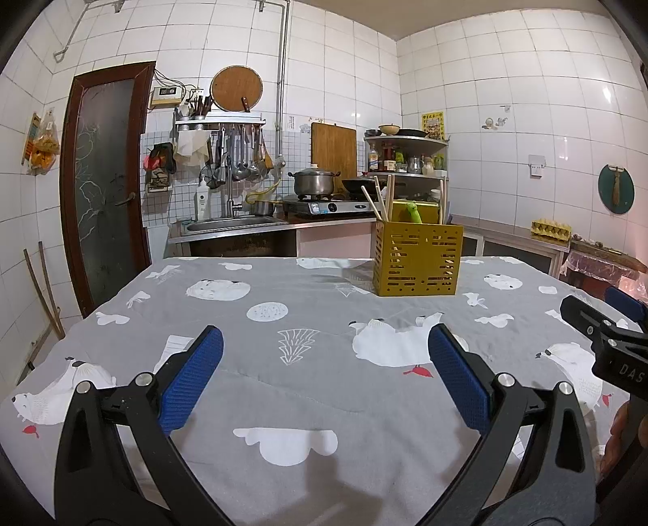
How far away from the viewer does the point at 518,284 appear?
449mm

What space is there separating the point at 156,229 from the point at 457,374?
1.67 meters

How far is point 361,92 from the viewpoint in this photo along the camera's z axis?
1.89 metres

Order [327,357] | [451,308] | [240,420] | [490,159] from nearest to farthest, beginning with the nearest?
1. [240,420]
2. [327,357]
3. [451,308]
4. [490,159]

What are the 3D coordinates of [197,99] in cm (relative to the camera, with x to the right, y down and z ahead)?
(-78.4, -98.3, 117.9)

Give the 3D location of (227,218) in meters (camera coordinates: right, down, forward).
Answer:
(-0.585, -0.238, 1.431)

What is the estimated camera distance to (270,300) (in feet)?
1.30

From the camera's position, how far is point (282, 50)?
1402 mm

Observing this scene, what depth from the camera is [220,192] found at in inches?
57.05

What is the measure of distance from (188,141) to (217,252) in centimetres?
68.9

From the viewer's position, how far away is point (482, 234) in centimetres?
125.6

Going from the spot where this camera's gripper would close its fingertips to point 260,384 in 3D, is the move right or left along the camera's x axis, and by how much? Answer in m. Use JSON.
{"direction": "left", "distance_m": 0.061}

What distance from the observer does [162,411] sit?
0.05m

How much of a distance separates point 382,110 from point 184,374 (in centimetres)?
254.1

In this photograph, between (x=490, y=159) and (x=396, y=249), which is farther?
(x=490, y=159)

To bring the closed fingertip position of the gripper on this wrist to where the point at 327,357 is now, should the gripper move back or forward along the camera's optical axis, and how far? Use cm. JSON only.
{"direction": "forward", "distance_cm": 13.1}

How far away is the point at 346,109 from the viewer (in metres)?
1.85

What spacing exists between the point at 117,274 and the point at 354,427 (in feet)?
5.69

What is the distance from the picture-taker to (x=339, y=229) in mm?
1415

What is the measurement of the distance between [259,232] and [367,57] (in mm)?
2089

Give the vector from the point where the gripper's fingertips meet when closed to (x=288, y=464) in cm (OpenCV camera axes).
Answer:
(-2.5, 11.3, 0.2)

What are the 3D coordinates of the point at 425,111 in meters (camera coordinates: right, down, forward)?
(0.974, -1.402, 1.964)

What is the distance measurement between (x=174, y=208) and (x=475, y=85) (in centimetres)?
251.1

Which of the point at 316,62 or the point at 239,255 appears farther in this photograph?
the point at 316,62

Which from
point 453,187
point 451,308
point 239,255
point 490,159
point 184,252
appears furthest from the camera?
point 453,187

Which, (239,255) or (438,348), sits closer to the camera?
(438,348)

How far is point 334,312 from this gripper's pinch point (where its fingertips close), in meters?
0.24
